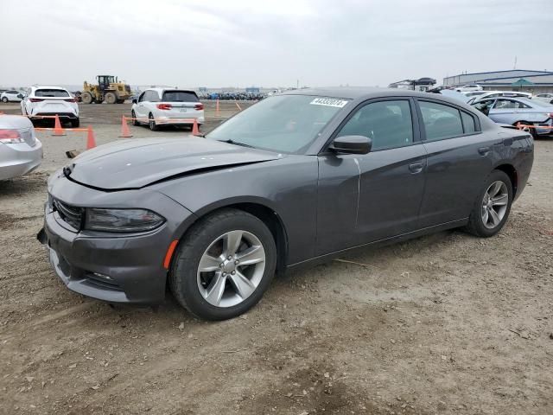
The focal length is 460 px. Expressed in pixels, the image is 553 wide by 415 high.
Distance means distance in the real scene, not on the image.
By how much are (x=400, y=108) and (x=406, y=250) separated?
4.67 feet

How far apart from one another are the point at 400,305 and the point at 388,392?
108 cm

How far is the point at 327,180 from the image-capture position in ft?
11.2

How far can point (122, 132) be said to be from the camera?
49.9 ft

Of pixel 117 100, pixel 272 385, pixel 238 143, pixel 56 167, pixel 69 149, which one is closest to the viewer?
pixel 272 385

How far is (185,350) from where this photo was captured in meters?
2.85

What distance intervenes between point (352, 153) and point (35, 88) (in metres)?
16.9

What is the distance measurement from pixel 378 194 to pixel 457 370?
1.48 metres

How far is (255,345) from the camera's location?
292 centimetres

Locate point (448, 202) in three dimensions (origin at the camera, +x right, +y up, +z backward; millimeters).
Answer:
(1625, 45, -4367)

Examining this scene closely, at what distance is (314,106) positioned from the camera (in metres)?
3.91

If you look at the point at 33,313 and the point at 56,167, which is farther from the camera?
the point at 56,167

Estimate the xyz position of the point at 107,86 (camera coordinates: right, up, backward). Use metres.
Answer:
(-14.34, 10.30, -39.31)

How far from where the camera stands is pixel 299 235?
336 cm

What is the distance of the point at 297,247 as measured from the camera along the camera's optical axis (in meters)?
3.38

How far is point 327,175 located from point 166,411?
1909 millimetres

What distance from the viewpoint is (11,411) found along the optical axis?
2.29 metres

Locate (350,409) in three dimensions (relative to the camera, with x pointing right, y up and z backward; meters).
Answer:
(0.38, -1.03, -2.37)

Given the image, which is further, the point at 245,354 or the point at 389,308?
the point at 389,308

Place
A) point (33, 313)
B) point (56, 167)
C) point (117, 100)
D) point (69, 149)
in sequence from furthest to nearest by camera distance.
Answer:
point (117, 100), point (69, 149), point (56, 167), point (33, 313)

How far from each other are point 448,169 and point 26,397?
3.67 m

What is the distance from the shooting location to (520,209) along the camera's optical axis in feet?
20.6
